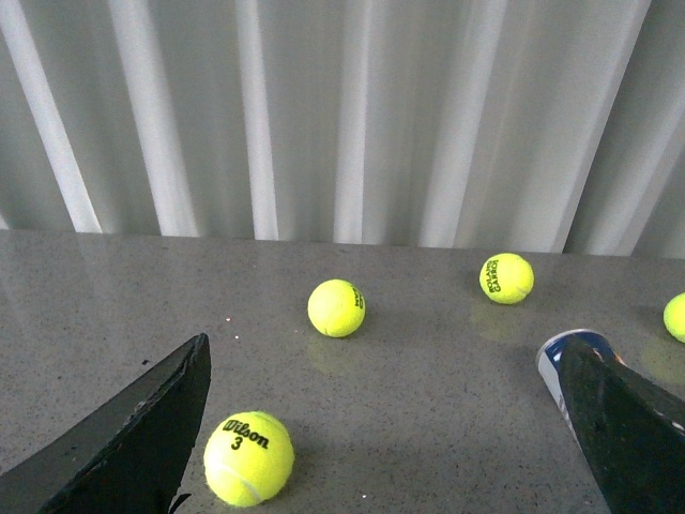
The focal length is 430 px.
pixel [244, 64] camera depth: 56 centimeters.
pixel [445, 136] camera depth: 63 centimeters.
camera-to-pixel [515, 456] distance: 39 centimeters.
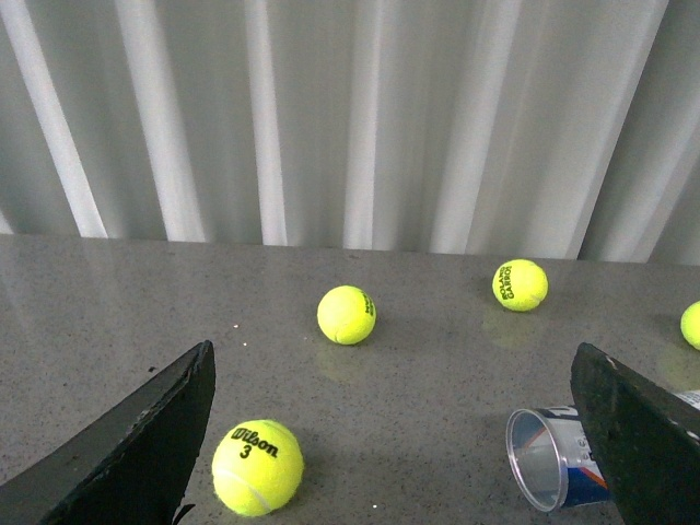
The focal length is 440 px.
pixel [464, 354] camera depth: 51 centimeters.
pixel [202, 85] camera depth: 60 centimeters.
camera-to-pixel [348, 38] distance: 56 centimeters.
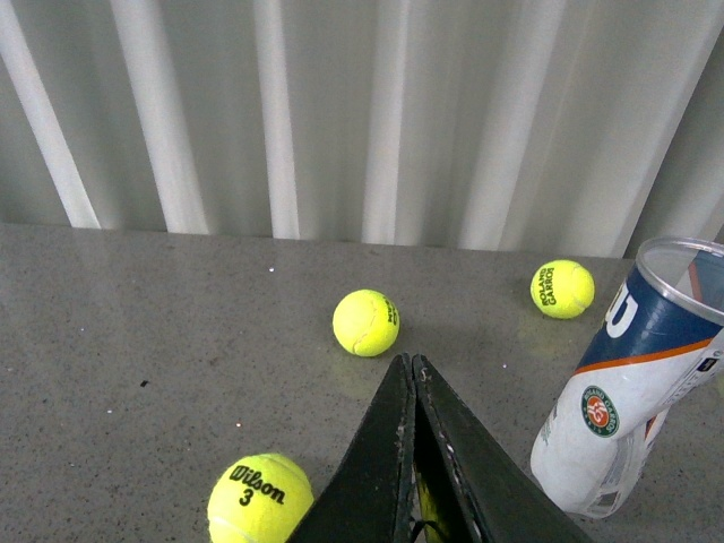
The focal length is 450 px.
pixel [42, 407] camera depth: 39 centimeters.
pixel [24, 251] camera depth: 59 centimeters.
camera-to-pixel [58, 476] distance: 34 centimeters.
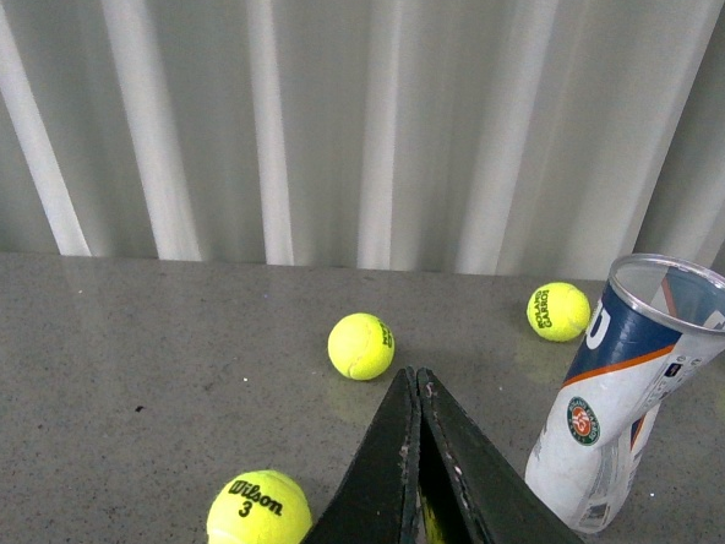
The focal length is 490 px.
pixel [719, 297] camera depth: 29 centimeters.
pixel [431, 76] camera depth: 58 centimeters.
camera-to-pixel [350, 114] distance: 61 centimeters.
